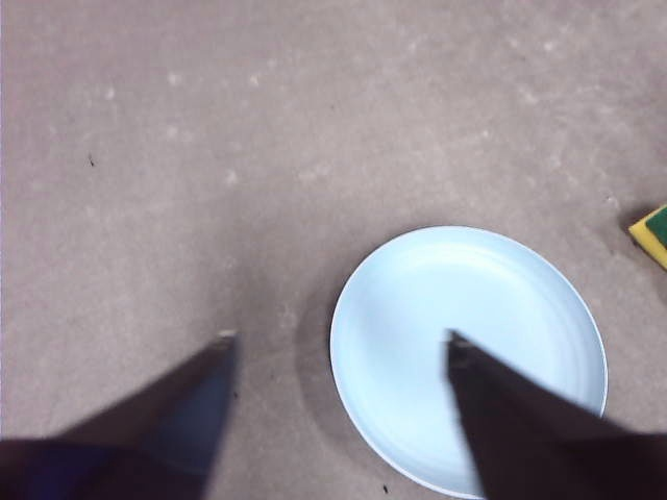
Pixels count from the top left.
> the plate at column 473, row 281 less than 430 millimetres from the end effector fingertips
yes
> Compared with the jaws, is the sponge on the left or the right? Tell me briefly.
From what I can see, right.
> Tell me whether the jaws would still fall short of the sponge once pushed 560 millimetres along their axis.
no
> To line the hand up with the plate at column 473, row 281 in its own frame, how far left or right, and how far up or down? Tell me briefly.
Move 110 millimetres right and 90 millimetres down.
